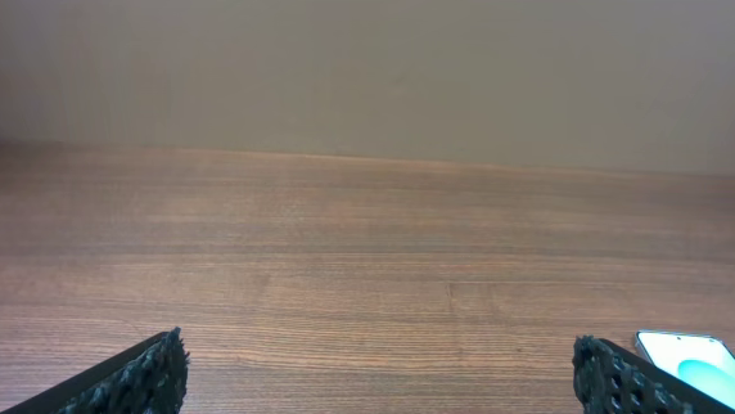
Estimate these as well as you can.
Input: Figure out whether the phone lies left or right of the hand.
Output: Right
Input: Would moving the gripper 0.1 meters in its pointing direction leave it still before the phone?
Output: Yes
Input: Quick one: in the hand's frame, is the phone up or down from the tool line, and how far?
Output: Down by 0.168 meters
